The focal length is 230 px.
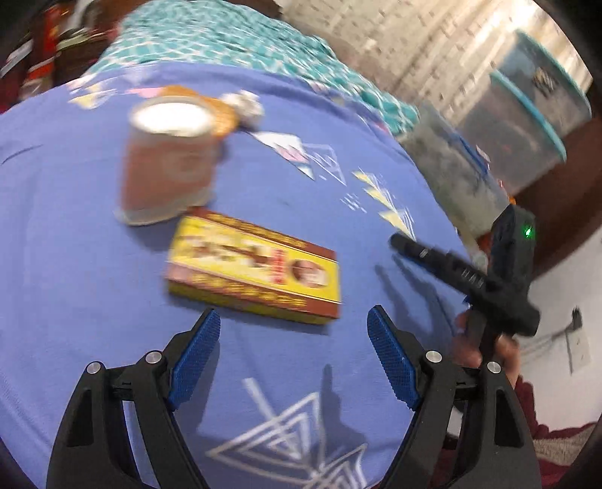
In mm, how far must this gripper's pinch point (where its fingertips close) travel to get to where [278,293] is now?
20

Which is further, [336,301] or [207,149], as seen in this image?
[336,301]

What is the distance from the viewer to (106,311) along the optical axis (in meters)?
0.107

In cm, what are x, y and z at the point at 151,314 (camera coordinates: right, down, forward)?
(-9.2, 3.9, 12.3)

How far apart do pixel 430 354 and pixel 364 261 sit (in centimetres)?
17.5

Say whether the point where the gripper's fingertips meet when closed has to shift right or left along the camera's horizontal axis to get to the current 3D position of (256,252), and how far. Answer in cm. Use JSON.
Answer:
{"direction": "left", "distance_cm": 2.6}

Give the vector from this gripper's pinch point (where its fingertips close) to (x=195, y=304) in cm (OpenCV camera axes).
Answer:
(-6.7, -0.1, 1.0)

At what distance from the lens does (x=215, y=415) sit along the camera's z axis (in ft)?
0.361

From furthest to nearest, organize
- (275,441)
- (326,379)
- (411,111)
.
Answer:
1. (411,111)
2. (326,379)
3. (275,441)

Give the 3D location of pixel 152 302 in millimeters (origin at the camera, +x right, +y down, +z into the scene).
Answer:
(-93, 32, 128)

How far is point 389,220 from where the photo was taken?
314 millimetres

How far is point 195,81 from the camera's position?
30.7cm

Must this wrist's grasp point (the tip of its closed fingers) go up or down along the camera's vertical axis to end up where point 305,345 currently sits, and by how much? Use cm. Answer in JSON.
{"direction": "down", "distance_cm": 3.4}

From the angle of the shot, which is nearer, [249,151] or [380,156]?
[249,151]

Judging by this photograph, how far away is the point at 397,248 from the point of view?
0.211 m

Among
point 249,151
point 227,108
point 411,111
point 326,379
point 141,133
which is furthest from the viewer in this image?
point 411,111

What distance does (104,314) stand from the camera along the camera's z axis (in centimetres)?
10.6

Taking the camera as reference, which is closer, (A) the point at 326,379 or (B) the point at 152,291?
(B) the point at 152,291

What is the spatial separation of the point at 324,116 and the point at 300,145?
0.640 feet

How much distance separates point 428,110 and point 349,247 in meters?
0.633

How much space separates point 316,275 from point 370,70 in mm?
1671

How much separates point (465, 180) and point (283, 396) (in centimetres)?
72.1

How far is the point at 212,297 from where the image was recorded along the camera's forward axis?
5.32 inches

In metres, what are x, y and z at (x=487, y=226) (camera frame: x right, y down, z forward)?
(0.584, -0.082, 0.523)

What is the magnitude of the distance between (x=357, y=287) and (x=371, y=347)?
0.196ft

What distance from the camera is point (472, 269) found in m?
0.144

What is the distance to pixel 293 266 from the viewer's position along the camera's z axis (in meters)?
0.161
